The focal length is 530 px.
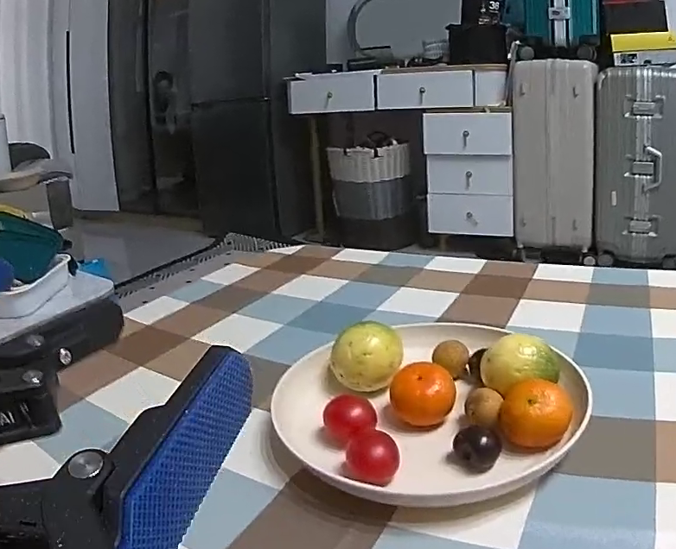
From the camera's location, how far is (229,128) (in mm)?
2401

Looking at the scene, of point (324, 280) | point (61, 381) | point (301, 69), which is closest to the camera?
point (61, 381)

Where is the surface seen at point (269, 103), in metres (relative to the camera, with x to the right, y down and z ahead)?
(-0.324, -0.737, 2.252)

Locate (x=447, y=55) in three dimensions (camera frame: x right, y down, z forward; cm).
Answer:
(41.9, -88.4, 198.6)

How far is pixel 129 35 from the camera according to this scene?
2.734m

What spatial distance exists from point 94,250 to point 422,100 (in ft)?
6.047

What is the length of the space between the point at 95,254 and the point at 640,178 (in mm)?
2496

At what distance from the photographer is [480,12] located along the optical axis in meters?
1.746

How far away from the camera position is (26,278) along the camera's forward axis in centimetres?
80.4

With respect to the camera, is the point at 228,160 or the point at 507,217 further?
the point at 228,160

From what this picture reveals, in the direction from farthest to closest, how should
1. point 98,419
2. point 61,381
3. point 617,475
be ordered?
1. point 61,381
2. point 98,419
3. point 617,475

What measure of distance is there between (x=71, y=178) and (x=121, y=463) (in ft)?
6.985

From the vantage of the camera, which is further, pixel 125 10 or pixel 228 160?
pixel 125 10

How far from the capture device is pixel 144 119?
2858mm

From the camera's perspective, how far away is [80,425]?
347mm

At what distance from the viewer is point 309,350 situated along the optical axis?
0.453 meters

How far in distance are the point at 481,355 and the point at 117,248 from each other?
2.592 m

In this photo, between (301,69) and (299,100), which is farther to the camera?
(301,69)

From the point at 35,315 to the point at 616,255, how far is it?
1.766 m

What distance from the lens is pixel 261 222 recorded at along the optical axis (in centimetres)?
247.1

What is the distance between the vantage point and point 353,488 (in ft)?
0.807

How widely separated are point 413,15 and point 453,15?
200mm

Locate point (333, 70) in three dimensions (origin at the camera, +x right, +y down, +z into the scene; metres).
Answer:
(-0.044, -0.852, 2.135)
